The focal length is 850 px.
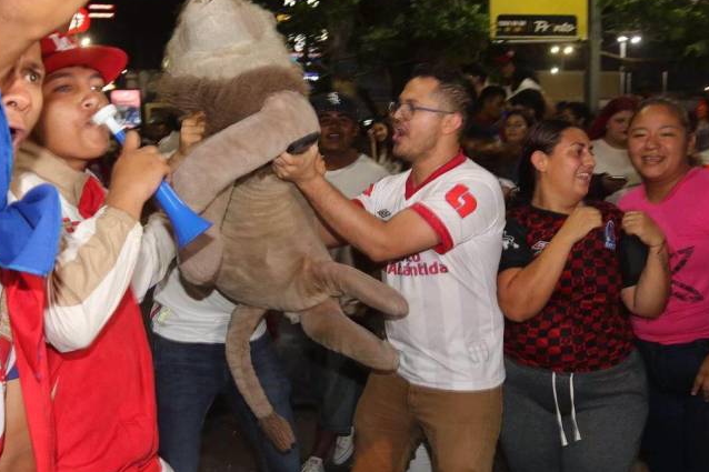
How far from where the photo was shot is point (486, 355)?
3577 millimetres

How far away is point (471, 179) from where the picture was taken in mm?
3614

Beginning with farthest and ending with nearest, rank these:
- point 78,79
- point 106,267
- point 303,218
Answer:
point 303,218
point 78,79
point 106,267

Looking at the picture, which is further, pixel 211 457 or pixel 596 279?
pixel 211 457

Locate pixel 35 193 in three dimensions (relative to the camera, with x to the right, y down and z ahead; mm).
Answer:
(-583, -77, 1522)

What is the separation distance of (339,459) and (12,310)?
412 centimetres

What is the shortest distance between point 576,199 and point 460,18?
20.9 ft

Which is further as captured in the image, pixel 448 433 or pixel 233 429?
pixel 233 429

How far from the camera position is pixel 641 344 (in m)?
3.95

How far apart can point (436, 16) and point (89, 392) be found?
795cm

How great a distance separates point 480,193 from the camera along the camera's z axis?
3.57 metres

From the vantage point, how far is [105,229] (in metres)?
2.15

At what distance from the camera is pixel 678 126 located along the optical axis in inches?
158

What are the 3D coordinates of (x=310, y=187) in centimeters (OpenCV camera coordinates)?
(-17, -19, 330)

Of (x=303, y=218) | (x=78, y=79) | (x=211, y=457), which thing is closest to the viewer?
(x=78, y=79)

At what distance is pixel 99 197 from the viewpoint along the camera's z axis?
2688mm

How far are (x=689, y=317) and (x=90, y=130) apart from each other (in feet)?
8.92

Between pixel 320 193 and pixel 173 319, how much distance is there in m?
1.00

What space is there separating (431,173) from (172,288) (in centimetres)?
127

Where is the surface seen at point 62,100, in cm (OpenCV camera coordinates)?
(-88, -41, 254)

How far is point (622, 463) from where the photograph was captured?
3.54m

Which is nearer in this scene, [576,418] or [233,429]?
[576,418]

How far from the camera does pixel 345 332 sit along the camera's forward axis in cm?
341
